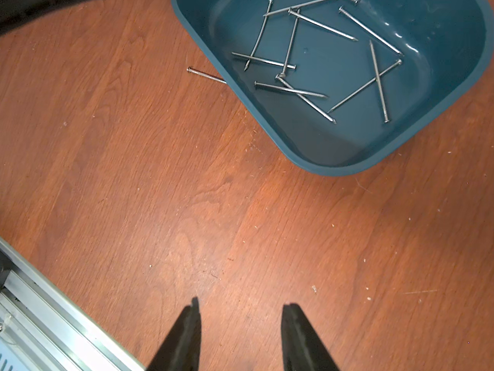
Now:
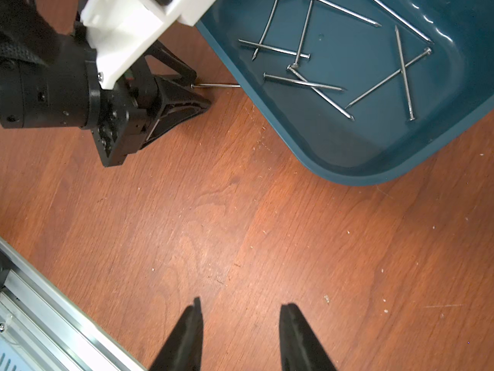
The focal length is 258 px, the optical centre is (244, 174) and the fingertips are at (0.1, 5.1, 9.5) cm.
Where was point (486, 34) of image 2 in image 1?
[445, 47]
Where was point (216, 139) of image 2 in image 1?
[211, 142]
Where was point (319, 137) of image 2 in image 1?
[305, 138]
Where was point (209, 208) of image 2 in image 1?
[204, 206]
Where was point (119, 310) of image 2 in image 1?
[117, 306]
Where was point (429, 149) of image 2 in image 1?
[399, 139]
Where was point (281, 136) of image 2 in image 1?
[271, 137]
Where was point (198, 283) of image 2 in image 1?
[193, 278]
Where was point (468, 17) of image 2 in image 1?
[431, 32]
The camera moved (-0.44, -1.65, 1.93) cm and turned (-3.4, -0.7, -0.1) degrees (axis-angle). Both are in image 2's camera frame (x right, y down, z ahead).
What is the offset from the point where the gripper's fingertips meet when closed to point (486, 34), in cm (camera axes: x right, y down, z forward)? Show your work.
Match in image 1: (445, 47)
Lens distortion: small
Without the rotation = (445, 47) rotated by (3.4, 0.7, 0.1) degrees = (457, 26)
Disparity in x = 457 - 486 = -29 px
Pixels from centre = 457 - 244 = 213 px
Depth = (focal length * move right - pixels from centre * move ahead) / disparity = (258 * (-0.44) - 213 * 1.93) / (-29) = (-113.52 - 411.09) / (-29) = -524.61 / (-29) = 18.1 cm
Right of the camera ≈ 17.1 cm
Down from the camera ≈ -9.2 cm
From the fingertips = (right, down, depth) - fingertips = (17.1, -9.2, 18.1) - (0.1, 5.1, 9.5) = (17.0, -14.3, 8.6) cm
Would closing now pinch that exact spot? no
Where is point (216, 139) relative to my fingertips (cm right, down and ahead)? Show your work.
Match in image 1: (211, 142)
Lens distortion: small
Without the rotation = (211, 142) rotated by (3.4, 0.7, 0.1) degrees = (214, 126)
Disparity in y = 126 - 139 = -13 px
Pixels from centre = 126 - 174 = -48 px
Depth = (focal length * move down - pixels from centre * move ahead) / disparity = (258 * (-1.65) - (-48) * 1.93) / (-13) = (-425.7 - (-92.64)) / (-13) = -333.06 / (-13) = 25.6 cm
Right of the camera ≈ -2.8 cm
Down from the camera ≈ -3.2 cm
From the fingertips = (right, down, depth) - fingertips = (-2.8, -3.2, 25.6) - (0.1, 5.1, 9.5) = (-2.9, -8.3, 16.1) cm
Would closing now pinch that exact spot? no
